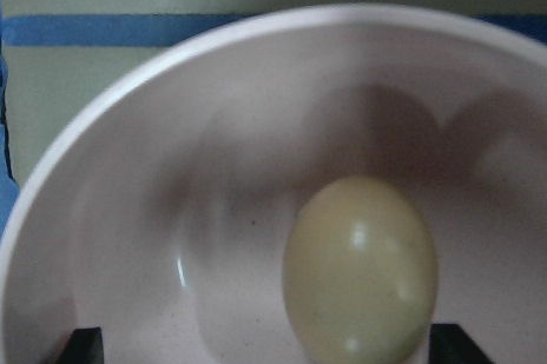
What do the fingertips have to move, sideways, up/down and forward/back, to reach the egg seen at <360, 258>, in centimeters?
2.4 cm right, 3.0 cm up and 1.5 cm back.
